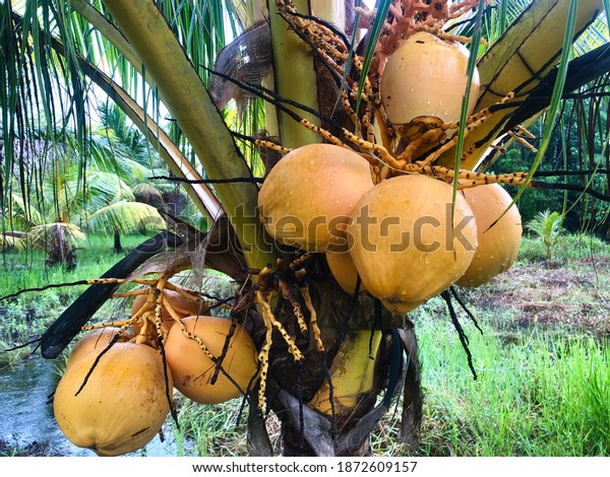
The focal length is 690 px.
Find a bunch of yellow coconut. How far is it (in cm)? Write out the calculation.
Location: (397, 207)
Opposite edges: (368, 292), (441, 41)
Size in the image = sqrt((441 - 368)**2 + (292 - 41)**2) = 261 px
Physical size ~ 41.7 cm
Distance = focal length * physical size / size in the image = 690 * 41.7 / 261 = 110.2 cm
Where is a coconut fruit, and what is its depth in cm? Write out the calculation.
Location: (411, 240)
Opposite edges: (384, 305), (434, 179)
Size in the image = sqrt((434 - 384)**2 + (305 - 179)**2) = 136 px
Physical size ~ 21.1 cm
Distance = focal length * physical size / size in the image = 690 * 21.1 / 136 = 107.1 cm
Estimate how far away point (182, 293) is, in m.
1.28
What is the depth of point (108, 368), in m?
1.20
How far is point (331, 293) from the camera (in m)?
1.25
